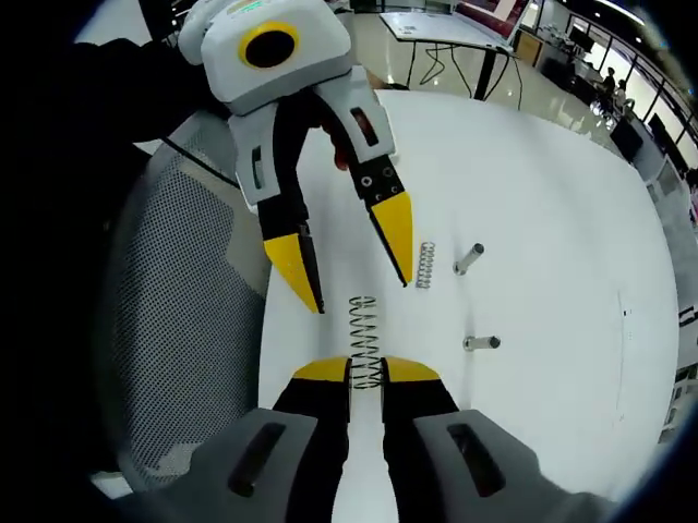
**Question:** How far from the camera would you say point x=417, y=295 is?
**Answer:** 0.239 m

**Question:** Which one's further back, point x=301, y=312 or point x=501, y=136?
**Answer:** Point x=501, y=136

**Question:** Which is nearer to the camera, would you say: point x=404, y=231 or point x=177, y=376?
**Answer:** Point x=404, y=231

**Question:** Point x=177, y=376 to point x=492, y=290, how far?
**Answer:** 0.352 m

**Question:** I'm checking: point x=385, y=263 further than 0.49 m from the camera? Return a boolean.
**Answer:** False

